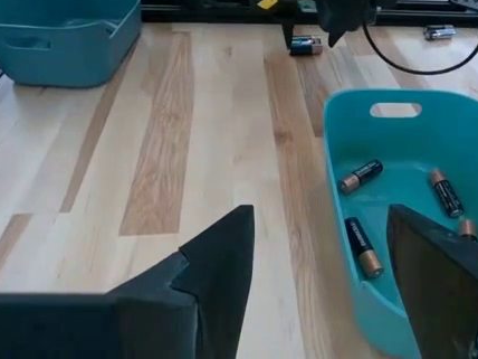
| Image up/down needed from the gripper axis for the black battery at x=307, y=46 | up |
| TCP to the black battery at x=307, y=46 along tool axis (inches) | 17 |
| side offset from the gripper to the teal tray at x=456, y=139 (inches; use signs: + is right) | +6 |
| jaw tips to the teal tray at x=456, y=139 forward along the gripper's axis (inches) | 9 |
